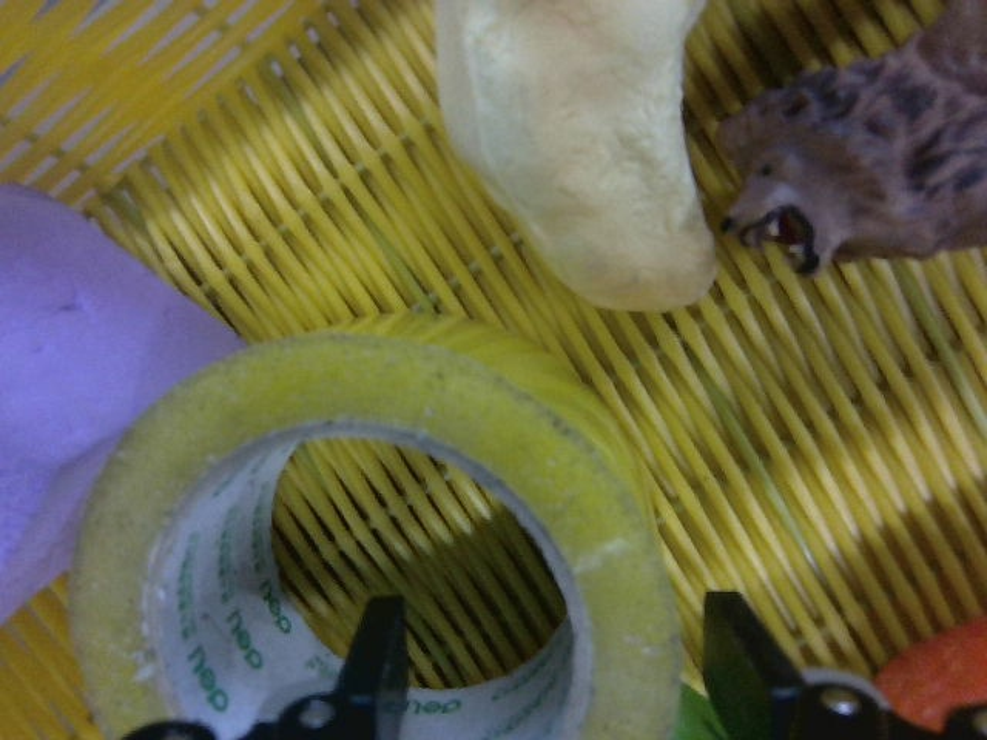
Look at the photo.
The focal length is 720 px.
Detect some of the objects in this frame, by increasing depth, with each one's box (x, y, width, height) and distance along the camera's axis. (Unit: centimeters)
brown hyena figurine: [719, 0, 268, 274]; 11.6 cm
pale yellow foam object: [436, 0, 280, 310]; 12.1 cm
purple foam object: [0, 185, 242, 438]; 13.6 cm
yellow tape roll: [72, 314, 608, 426]; 13.8 cm
orange object: [876, 617, 111, 114]; 13.9 cm
yellow woven basket: [0, 0, 987, 738]; 15.6 cm

